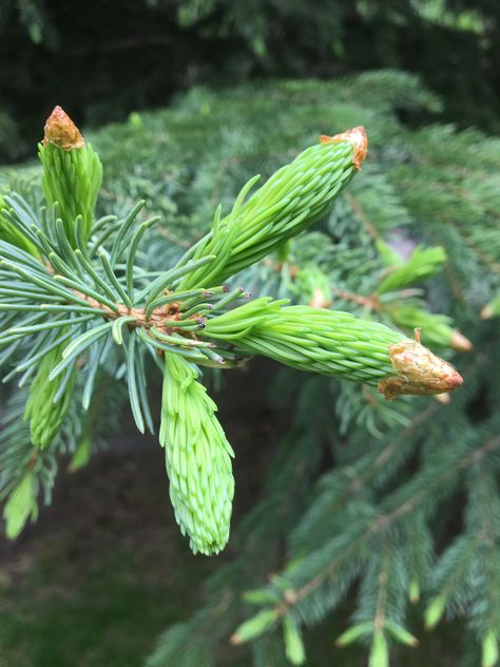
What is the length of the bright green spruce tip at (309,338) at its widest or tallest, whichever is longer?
2.6 cm, roughly.

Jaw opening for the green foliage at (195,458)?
roughly 0.9 cm

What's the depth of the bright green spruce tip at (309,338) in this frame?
I'd estimate 12.3 cm.

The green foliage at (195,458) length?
I'd guess 2.8 cm.

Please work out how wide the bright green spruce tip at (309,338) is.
It's about 0.9 cm across.

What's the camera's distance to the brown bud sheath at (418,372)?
Somewhere near 11.6 cm.

